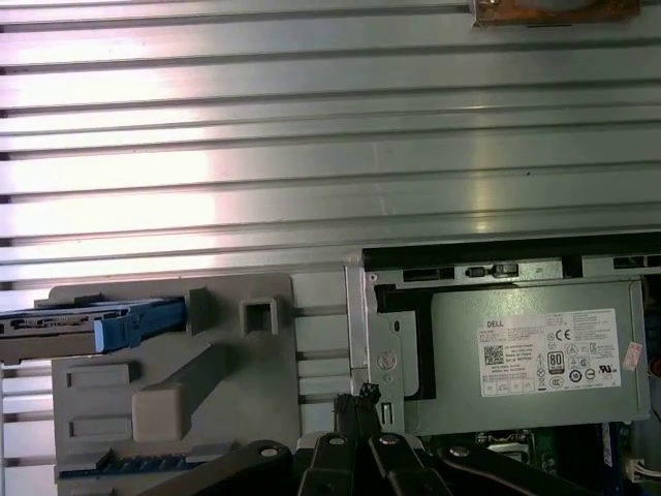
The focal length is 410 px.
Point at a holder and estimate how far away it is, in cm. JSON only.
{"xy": [176, 392], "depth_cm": 22.9}
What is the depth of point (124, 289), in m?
0.365
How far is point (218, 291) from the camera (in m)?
0.368
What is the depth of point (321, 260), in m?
0.375
